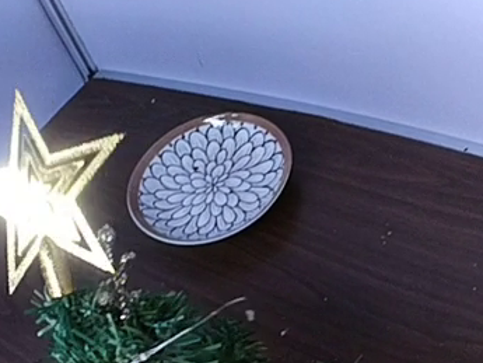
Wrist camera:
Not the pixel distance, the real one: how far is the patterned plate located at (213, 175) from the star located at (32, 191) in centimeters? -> approximately 40.7 centimeters
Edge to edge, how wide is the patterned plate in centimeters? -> approximately 20.5 centimeters
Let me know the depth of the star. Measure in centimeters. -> approximately 19.0 centimeters
